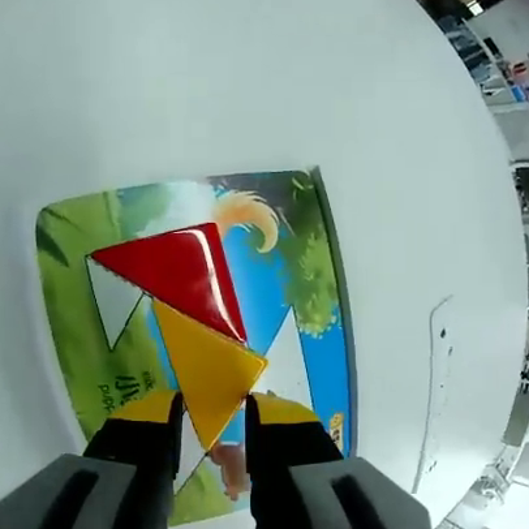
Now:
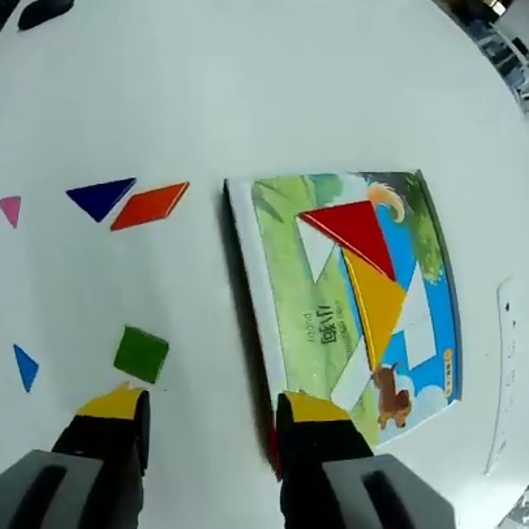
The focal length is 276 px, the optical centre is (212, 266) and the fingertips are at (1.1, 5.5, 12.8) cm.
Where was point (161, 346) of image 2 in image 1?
out of view
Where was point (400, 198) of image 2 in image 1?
[275, 213]
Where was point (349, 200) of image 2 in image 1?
[177, 224]
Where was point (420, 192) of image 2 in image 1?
[314, 200]
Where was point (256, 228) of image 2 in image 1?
[38, 277]
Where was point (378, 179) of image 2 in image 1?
[239, 185]
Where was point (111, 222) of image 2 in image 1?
out of view
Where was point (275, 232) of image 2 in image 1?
[59, 281]
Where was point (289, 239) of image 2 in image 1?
[78, 290]
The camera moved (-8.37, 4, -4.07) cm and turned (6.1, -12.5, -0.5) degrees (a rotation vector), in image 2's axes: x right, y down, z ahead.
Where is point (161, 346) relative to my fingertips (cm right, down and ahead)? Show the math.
Match in image 1: out of view, so can't triangulate
Depth: about 17.6 cm
Right of the camera: about -3.4 cm
Down from the camera: about 5.3 cm
From the fingertips = (right, down, depth) - fingertips = (-3.4, 5.3, 17.6) - (1.1, 5.5, 12.8) = (-4.5, -0.2, 4.8) cm
Is that point where the fingertips would close? no
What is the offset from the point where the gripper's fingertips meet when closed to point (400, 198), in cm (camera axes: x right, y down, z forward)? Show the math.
Match in image 1: (275, 213)
Lens distortion: too large to triangulate
Depth: about 17.3 cm
Right of the camera: about 14.6 cm
Down from the camera: about -5.2 cm
From the fingertips = (right, down, depth) - fingertips = (14.6, -5.2, 17.3) - (1.1, 5.5, 12.8) = (13.5, -10.7, 4.5) cm
Is that point where the fingertips would close? no
